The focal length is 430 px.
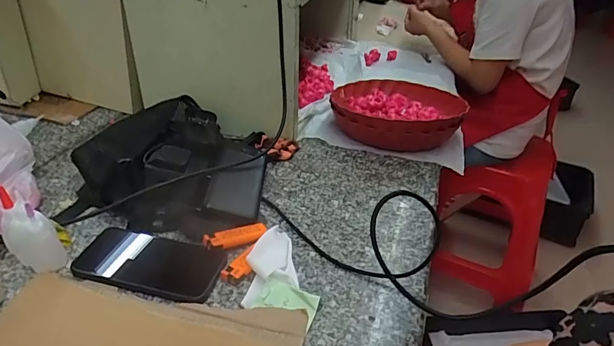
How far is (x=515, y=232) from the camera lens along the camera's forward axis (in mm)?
1311

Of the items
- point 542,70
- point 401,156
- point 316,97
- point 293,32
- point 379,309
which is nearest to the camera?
point 379,309

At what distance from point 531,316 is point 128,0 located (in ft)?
4.492

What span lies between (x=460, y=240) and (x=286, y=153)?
1.196 meters

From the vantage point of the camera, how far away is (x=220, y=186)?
1.914ft

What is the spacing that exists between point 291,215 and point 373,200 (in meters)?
0.129

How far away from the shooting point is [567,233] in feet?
5.480

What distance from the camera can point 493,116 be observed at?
113.0cm

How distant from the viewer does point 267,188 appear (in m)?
0.654

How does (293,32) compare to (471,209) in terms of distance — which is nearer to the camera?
(293,32)

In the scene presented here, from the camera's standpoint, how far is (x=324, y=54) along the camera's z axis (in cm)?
113.4

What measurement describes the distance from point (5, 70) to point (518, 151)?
4.046ft

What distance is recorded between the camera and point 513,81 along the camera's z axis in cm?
110.2

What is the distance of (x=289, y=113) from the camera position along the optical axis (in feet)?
2.398

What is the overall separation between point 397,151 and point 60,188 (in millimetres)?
538

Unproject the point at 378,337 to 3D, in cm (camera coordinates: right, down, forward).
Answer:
(7.4, 16.8, 44.2)

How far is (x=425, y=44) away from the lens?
1311 millimetres

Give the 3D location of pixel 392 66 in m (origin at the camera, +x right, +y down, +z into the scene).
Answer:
(0.228, -0.284, 1.152)

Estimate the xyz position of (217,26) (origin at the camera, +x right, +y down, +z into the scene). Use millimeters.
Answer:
(-150, -247, 724)

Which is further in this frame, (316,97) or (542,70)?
(542,70)

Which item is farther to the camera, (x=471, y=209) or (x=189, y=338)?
(x=471, y=209)

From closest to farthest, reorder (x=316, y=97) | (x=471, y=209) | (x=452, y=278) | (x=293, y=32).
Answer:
(x=293, y=32), (x=316, y=97), (x=452, y=278), (x=471, y=209)

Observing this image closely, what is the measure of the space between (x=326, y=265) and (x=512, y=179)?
922mm
